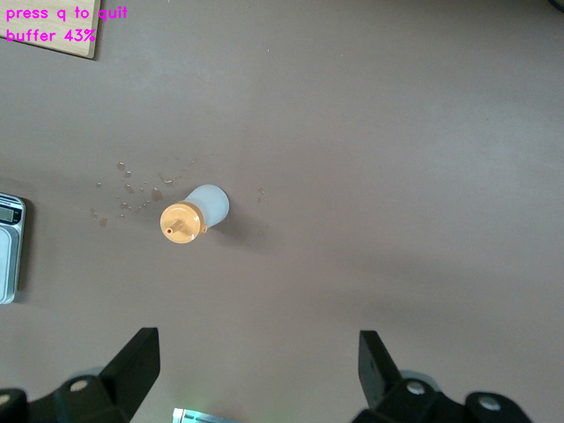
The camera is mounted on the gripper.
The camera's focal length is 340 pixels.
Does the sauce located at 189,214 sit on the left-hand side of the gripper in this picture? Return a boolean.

true

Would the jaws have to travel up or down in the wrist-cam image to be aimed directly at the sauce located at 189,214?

up

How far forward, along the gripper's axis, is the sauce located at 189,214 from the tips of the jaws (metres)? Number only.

0.278

